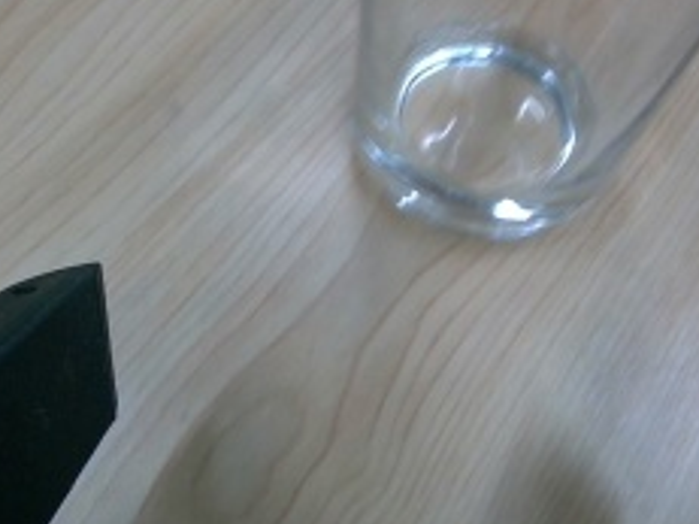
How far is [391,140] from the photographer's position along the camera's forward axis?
0.476 ft

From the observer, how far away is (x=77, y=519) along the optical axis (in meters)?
0.11

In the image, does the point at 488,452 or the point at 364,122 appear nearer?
the point at 488,452

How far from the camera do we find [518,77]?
156 mm

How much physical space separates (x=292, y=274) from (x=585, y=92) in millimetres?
83

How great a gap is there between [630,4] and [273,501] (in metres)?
0.15

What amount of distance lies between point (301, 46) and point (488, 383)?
0.09m

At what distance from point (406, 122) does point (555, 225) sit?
0.130 feet

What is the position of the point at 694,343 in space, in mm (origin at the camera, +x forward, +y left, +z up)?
(127, -67, -16)

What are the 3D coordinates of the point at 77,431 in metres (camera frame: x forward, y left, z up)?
(0.081, 0.034, -0.021)

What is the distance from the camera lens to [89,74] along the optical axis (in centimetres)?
15.3

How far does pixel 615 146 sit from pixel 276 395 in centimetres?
9.4

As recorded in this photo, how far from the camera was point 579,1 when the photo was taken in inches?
6.75

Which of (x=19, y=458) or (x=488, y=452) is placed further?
(x=488, y=452)

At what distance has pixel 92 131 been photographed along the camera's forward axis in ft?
0.47

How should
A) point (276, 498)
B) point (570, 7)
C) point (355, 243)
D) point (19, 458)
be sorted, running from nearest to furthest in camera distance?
point (19, 458)
point (276, 498)
point (355, 243)
point (570, 7)

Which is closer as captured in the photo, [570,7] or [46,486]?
[46,486]

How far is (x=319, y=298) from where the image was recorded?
128 millimetres

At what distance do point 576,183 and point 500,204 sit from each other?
1.9 centimetres

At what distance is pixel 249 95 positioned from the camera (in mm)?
152

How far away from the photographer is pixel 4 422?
2.64 inches

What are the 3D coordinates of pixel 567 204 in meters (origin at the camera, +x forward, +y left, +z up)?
(0.139, -0.046, 0.012)

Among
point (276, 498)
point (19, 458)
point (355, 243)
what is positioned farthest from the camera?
point (355, 243)
